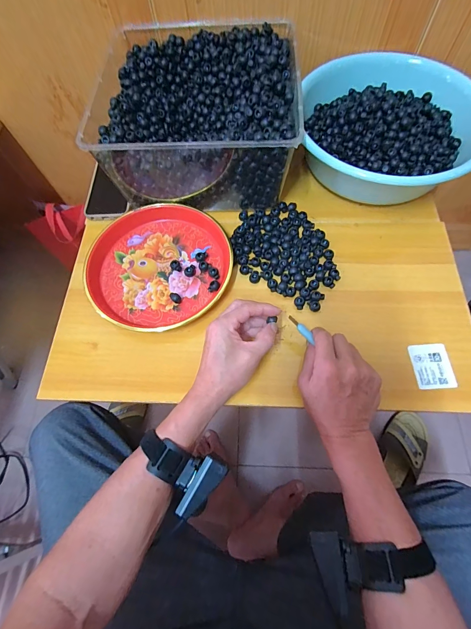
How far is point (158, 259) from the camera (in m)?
0.47
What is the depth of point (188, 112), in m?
0.44
